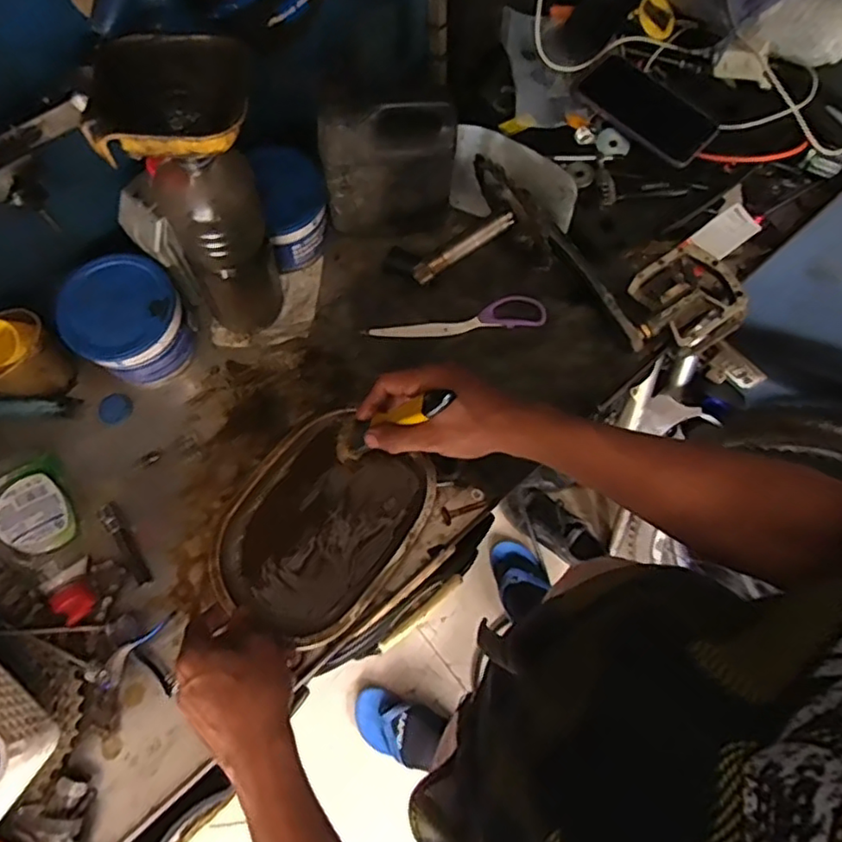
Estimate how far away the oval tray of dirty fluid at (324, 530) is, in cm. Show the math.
Opposite edges: (350, 413), (222, 598)
Real size across the view ≈ 20.9 cm
Apparent size = √((350 − 222)² + (598 − 413)²) = 225 px
Focal length ≈ 610 px
Depth = focal length × real size / apparent size = 610 × 20.9 / 225 = 56.7 cm
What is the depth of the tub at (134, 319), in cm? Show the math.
Opposite edges: (56, 330), (194, 331)
Real size across the view ≈ 13.7 cm
Apparent size = √((194 − 56)² + (331 − 330)²) = 138 px
Depth = focal length × real size / apparent size = 610 × 13.7 / 138 = 60.6 cm
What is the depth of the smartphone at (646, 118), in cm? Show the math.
Opposite edges: (590, 71), (702, 151)
Real size across the view ≈ 15.5 cm
Apparent size = √((702 − 590)² + (151 − 71)²) = 138 px
Depth = focal length × real size / apparent size = 610 × 15.5 / 138 = 68.5 cm
